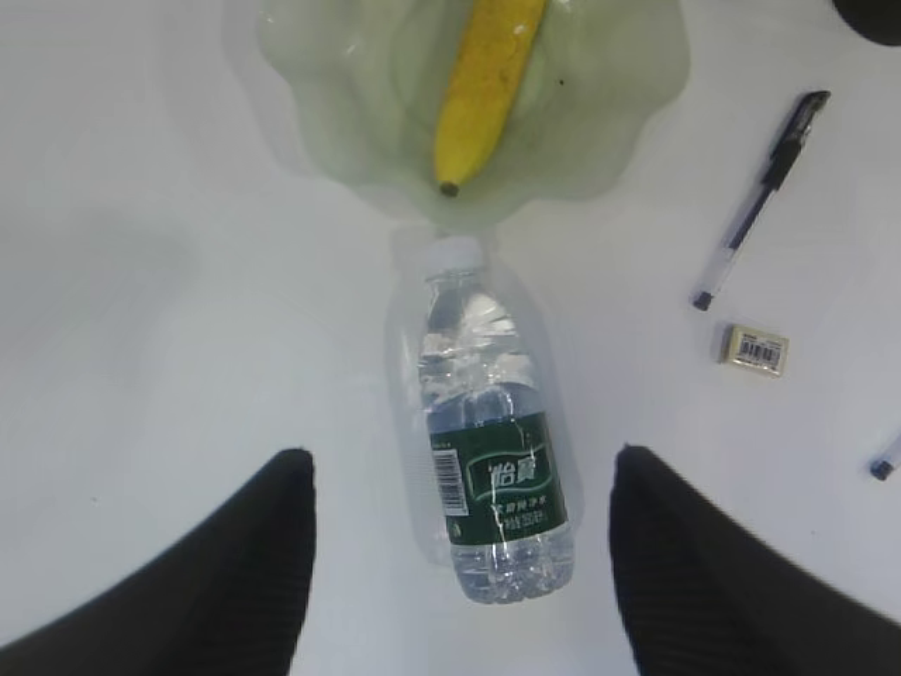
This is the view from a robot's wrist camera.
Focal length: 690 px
Should someone push the pen at <793, 140> leftward, as the camera sees it, to bring it within the gripper's reach? yes
If y coordinates were measured upward from the bottom edge of the photo, which of the bottle at <493, 451> or the pen at <793, 140> would have the larger y? the pen
If a printer prints this photo starting from its bottom edge, which of the bottle at <493, 451> or the banana at <493, 57> gets printed first? the bottle
If you cut out the banana at <493, 57> and the pen at <793, 140> and pasted them in a row reversing their left-to-right order, which would be leftmost, the banana at <493, 57> or the pen at <793, 140>? the pen
